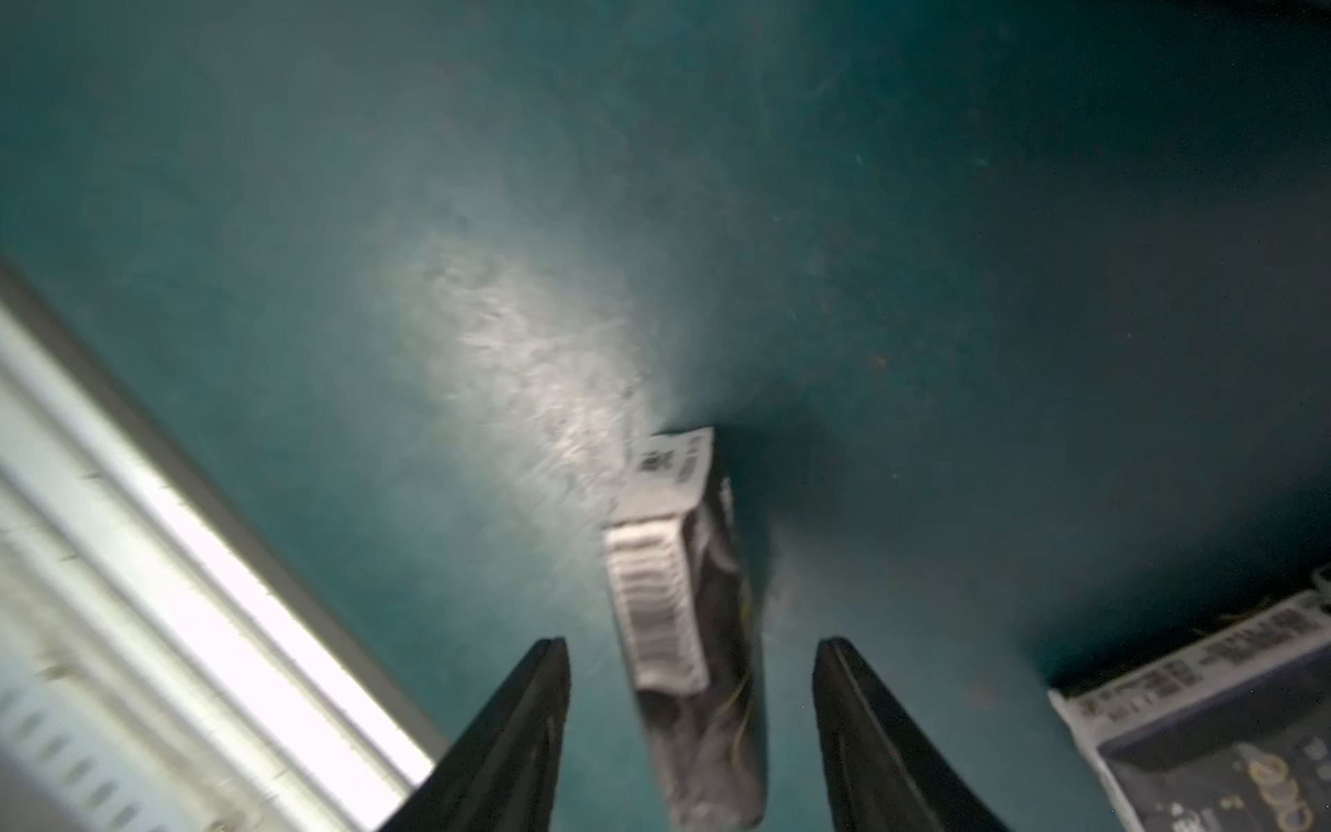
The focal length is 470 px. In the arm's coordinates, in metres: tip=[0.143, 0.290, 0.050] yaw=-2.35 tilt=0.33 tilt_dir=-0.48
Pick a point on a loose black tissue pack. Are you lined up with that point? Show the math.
Loose black tissue pack: pixel (682, 575)
Where the gripper would land: (670, 678)
Offset right in the image ≈ 0.003 m
Offset up in the image ≈ 0.027 m
Image right, in the arm's axes = (cos(yaw), sin(yaw)) = (cos(-2.35), sin(-2.35)) = (-0.703, -0.711)
Image up, in the arm's axes = (-sin(yaw), cos(yaw)) = (0.711, -0.703)
Move = offset right · image right + offset up · image up = 0.003 · (-0.703, -0.711) + 0.027 · (0.711, -0.703) = (0.017, -0.021) m
Target = tip + move = (0.143, 0.290) + (0.017, -0.021) = (0.160, 0.269) m
Length of the move = √(0.017² + (-0.021)²) = 0.027 m
Lined up (within 0.02 m)? 0.027 ≥ 0.02, so no
